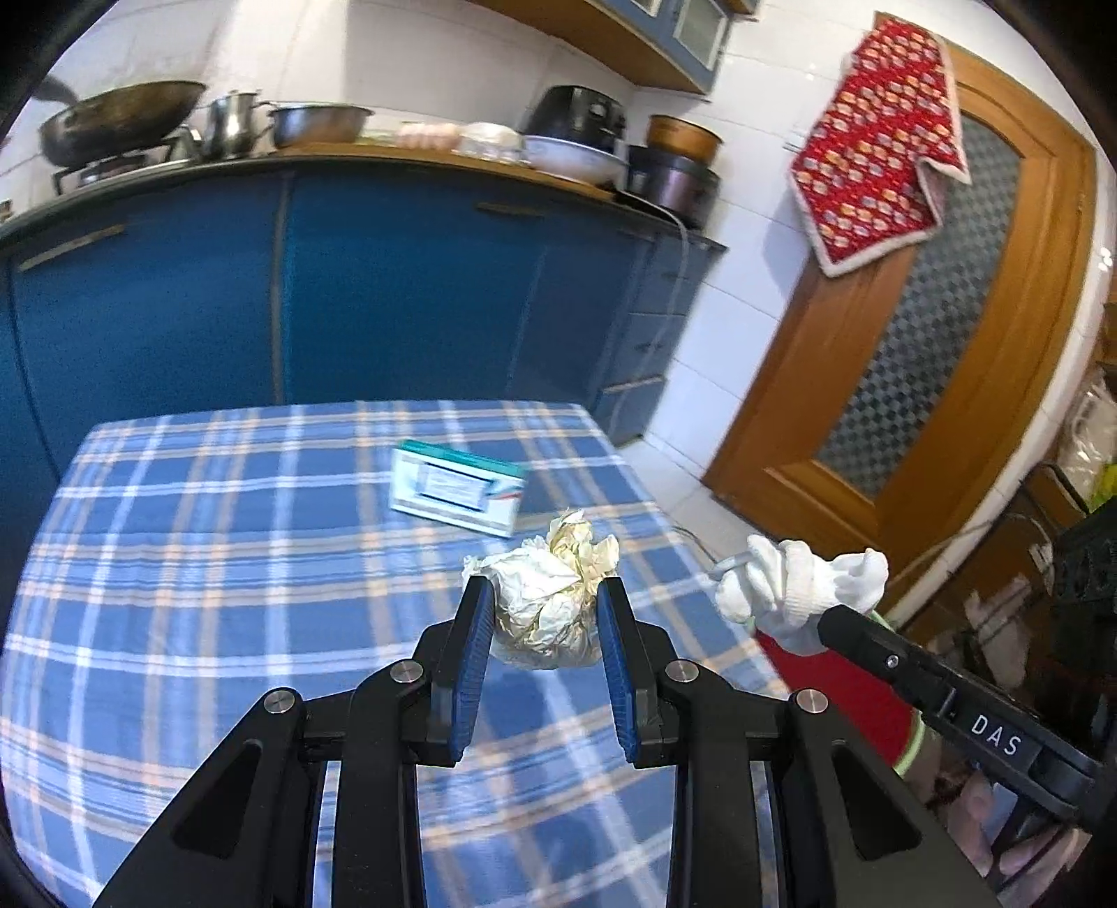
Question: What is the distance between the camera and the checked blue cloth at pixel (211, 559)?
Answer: 21.7 cm.

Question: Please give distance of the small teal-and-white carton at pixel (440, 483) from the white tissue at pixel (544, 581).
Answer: 18.7 cm.

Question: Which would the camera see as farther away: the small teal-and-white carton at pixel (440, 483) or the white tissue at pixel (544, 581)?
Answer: The small teal-and-white carton.

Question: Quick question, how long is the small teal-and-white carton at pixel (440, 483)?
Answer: 9.1 cm.

